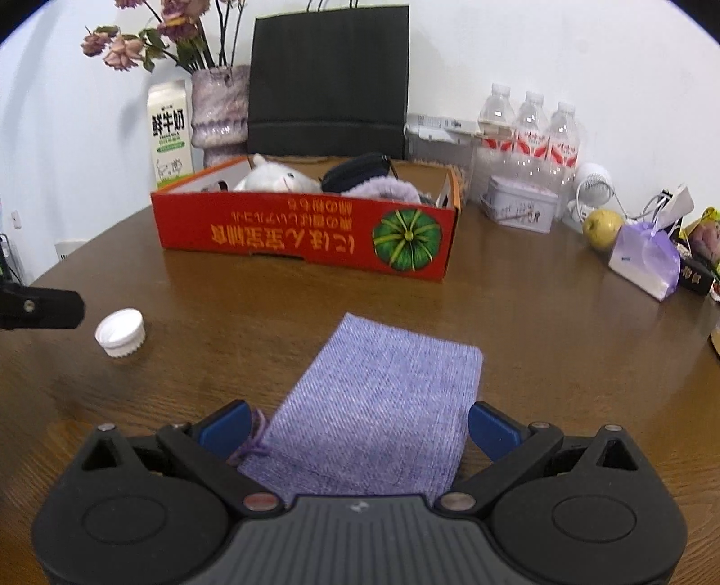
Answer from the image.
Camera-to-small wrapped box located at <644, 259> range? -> 31 cm
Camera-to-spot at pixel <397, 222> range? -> 27 cm
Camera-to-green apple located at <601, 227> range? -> 38 cm
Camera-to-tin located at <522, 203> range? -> 43 cm
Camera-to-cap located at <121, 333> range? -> 19 cm
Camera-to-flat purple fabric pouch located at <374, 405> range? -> 18 cm
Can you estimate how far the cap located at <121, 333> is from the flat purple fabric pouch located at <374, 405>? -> 18 cm
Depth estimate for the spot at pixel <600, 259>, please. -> 39 cm
